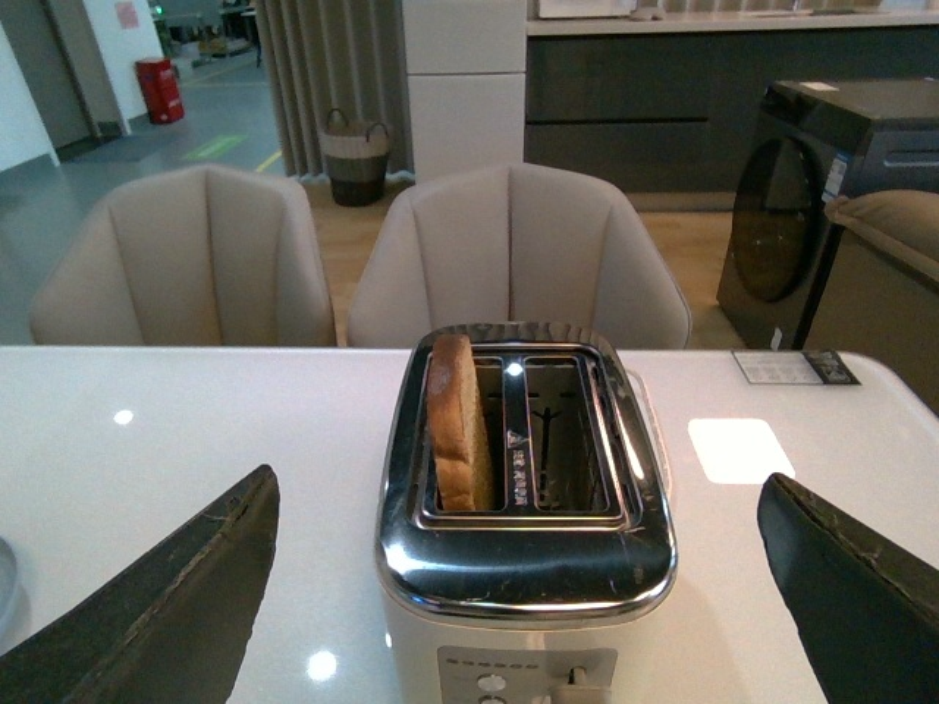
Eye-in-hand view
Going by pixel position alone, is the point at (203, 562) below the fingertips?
yes
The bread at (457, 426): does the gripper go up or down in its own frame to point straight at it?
down
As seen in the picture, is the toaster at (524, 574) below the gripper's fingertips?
yes
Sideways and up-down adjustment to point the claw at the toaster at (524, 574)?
right by 0.6 inches; down by 5.7 inches
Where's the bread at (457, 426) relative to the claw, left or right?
left
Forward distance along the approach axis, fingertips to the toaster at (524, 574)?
4.0 inches
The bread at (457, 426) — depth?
11.8 inches
